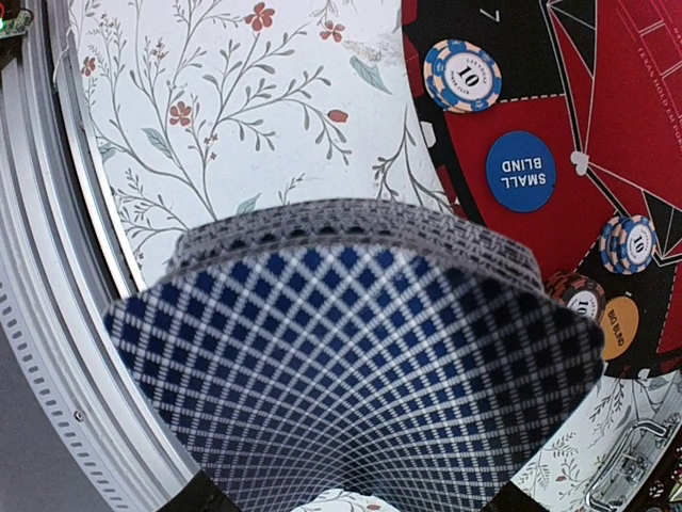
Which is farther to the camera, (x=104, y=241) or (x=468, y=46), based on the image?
(x=104, y=241)

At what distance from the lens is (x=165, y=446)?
232 mm

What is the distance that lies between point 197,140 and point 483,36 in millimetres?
185

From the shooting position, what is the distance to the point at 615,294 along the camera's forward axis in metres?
0.209

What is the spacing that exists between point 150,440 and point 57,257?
156 mm

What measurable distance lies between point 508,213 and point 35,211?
1.081ft

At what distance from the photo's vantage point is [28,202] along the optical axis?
7.98 inches

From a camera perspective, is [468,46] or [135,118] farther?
[135,118]

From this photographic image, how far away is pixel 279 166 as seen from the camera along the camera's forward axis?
0.659 ft

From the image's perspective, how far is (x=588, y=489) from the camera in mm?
243

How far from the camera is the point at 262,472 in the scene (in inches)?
2.38

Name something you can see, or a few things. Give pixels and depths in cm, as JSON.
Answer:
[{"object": "orange disc", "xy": [620, 325], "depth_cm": 21.0}, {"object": "blue SMALL BLIND disc", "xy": [520, 171], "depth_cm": 19.5}, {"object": "dark chip", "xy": [581, 301], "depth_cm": 18.3}, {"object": "deck", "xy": [352, 363], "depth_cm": 4.7}]

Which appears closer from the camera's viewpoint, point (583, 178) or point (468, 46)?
point (468, 46)

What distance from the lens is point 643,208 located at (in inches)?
7.86

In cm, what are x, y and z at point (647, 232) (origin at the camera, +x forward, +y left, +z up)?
(19.3, -21.3, 1.6)

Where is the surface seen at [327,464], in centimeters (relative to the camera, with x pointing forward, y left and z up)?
(6.9, 0.3, -4.5)

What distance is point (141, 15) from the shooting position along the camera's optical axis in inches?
7.22

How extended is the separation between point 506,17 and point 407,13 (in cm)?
6.6
